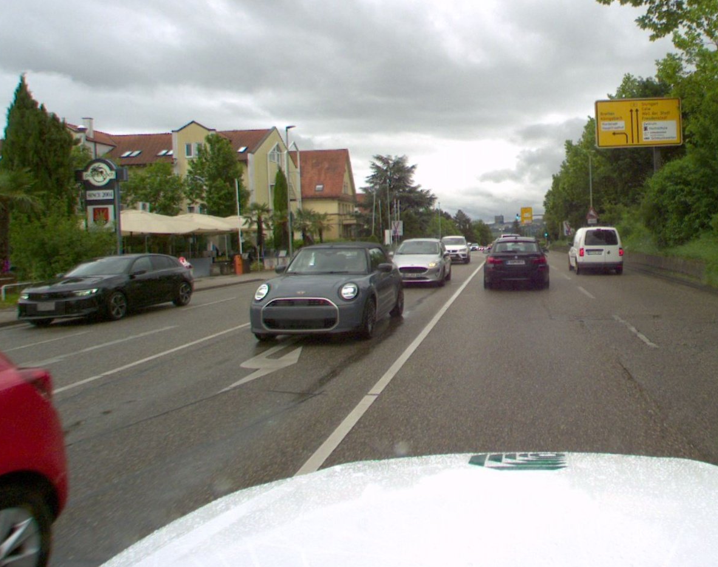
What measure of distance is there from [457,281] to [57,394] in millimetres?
15684

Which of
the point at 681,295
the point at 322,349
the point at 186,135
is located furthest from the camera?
the point at 186,135

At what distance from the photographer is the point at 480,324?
9.56 m

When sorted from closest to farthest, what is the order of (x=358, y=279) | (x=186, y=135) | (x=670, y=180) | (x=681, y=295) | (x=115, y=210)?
(x=358, y=279) → (x=681, y=295) → (x=670, y=180) → (x=115, y=210) → (x=186, y=135)

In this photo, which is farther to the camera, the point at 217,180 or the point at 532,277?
the point at 217,180

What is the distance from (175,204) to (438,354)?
5341 cm

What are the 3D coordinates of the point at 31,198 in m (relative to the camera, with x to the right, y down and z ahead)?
(-9.15, -2.57, 20.11)

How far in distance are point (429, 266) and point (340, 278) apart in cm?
867

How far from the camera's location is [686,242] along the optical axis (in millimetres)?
17680

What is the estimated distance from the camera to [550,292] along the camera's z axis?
13.8 metres

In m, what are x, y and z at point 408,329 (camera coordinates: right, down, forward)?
(0.84, 0.71, 9.39)

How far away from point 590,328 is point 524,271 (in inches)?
247

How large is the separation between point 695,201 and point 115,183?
21407 mm

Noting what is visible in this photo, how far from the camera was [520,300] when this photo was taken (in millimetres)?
12363

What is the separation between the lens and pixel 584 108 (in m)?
22.8

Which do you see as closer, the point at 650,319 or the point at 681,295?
the point at 650,319

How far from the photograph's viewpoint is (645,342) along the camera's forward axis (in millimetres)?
7351

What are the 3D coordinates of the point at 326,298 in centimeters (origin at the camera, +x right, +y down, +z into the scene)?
(-37, 20, 888)

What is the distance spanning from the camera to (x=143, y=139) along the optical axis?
69.8 metres

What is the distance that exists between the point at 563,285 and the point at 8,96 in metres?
20.4

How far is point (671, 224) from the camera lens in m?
19.3

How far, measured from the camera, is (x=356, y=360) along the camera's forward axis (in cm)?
732

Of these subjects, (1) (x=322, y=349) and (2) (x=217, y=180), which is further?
(2) (x=217, y=180)
